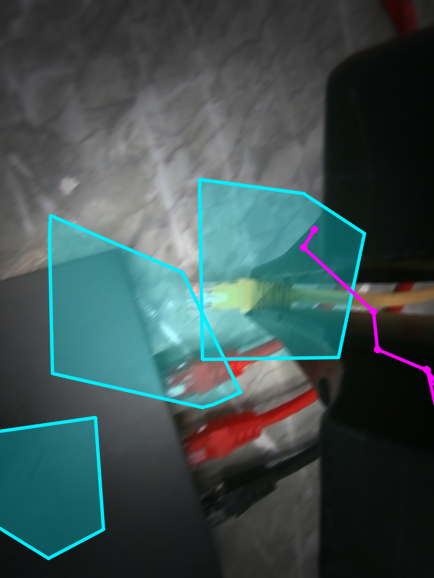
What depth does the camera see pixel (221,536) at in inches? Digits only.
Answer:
7
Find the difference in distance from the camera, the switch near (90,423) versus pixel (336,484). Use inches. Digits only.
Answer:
3
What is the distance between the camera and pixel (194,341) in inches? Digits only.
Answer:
6
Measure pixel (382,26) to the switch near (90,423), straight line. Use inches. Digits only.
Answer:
8
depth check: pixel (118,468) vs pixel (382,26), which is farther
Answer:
pixel (382,26)
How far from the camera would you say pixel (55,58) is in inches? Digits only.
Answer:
5
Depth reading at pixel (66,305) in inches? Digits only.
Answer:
5
